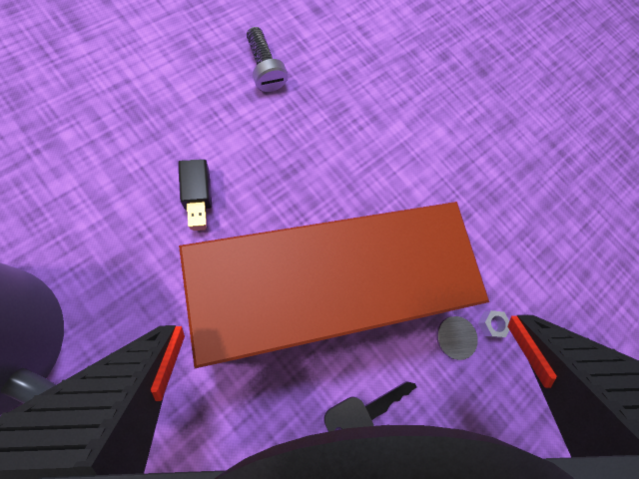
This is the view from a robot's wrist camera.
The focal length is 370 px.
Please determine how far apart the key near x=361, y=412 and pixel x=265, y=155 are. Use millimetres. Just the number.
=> 139
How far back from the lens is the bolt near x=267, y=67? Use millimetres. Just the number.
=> 198
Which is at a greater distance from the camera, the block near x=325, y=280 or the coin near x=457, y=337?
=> coin
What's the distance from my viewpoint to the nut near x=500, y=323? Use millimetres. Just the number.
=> 196
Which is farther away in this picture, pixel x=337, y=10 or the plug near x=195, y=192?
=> pixel x=337, y=10
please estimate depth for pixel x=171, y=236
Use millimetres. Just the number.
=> 184
